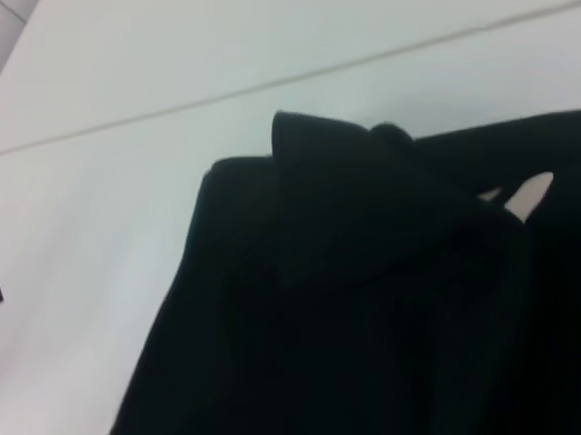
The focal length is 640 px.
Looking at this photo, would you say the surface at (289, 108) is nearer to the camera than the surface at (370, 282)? no
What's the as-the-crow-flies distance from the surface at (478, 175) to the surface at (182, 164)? approximately 20.4cm
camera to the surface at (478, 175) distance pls approximately 26.5cm
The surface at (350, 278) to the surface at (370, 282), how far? approximately 0.9cm
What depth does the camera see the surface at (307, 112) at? approximately 35.8cm
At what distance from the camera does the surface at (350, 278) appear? approximately 27.1cm
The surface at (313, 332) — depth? approximately 27.2cm
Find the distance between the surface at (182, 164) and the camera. approximately 40.7cm
